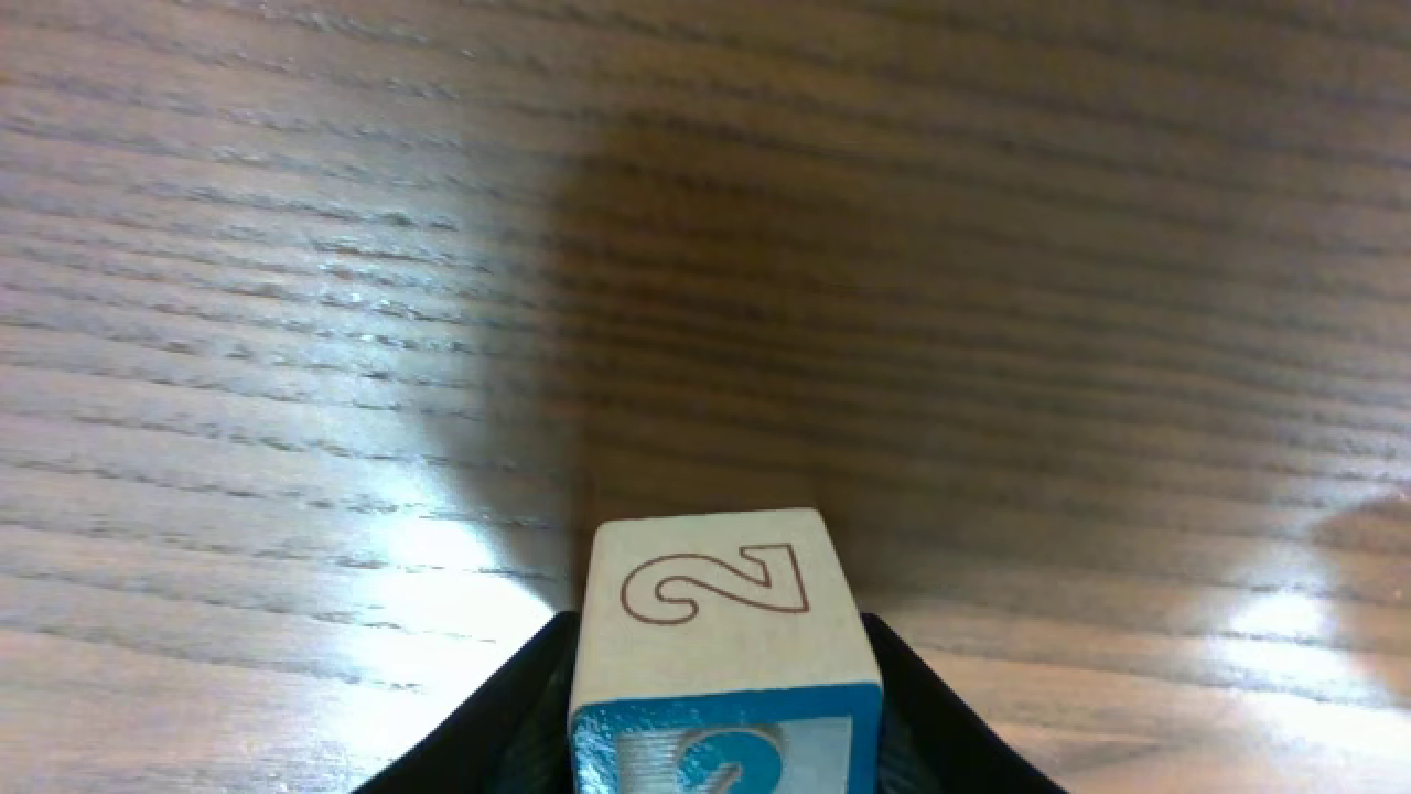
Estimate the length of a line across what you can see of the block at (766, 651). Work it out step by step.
Real size ≈ 3.1 cm
Opposite edges: (578, 651), (869, 651)
Size in pixels = 869 - 578 = 291 px
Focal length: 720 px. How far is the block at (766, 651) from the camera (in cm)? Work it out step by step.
Depth = focal length * real size / size in pixels = 720 * 3.1 / 291 = 7.7 cm
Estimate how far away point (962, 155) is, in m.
0.076
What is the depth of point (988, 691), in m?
0.108
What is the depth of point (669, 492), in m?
0.091
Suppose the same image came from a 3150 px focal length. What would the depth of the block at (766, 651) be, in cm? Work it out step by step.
Depth = focal length * real size / size in pixels = 3150 * 3.1 / 291 = 33.6 cm
